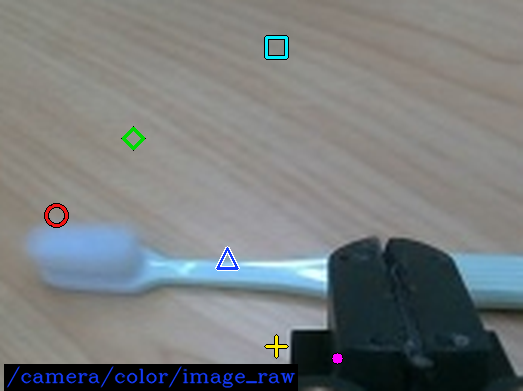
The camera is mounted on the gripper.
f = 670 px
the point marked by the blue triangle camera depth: 7 inches
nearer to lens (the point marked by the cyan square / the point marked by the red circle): the point marked by the red circle
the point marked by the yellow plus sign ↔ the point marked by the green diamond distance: 3 inches
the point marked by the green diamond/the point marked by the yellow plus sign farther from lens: the point marked by the green diamond
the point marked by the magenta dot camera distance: 3 inches
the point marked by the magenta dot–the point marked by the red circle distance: 5 inches
